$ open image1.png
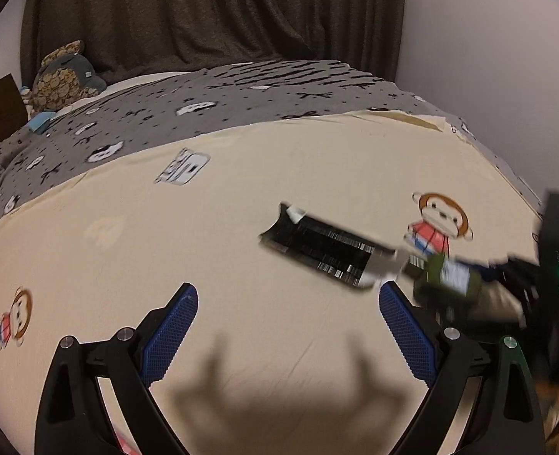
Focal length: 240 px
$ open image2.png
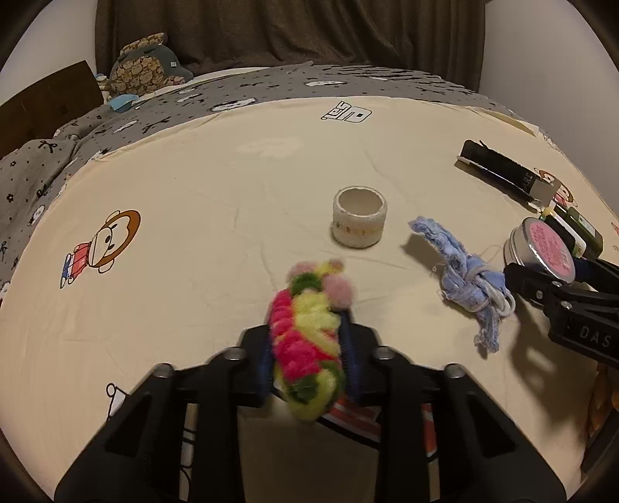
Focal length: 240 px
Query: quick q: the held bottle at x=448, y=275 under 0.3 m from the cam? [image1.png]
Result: Yep
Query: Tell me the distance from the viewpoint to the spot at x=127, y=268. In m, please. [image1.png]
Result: Somewhere near 0.207 m.
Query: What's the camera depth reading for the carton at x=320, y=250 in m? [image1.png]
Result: It's 0.211 m away.
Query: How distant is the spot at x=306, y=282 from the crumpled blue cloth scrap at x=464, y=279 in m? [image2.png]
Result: They're about 0.086 m apart.
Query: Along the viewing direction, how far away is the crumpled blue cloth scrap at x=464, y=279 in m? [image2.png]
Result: Estimated at 0.110 m.
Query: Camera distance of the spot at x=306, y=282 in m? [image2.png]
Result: It's roughly 0.109 m from the lens.
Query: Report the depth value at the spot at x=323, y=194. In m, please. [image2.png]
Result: I'd say 0.185 m.
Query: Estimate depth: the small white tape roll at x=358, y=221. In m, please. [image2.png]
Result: Depth: 0.132 m.
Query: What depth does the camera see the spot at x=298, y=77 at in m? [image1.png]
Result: The camera is 0.673 m from the spot at x=298, y=77.
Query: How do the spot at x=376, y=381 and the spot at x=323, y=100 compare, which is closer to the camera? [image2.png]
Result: The spot at x=376, y=381, I think.
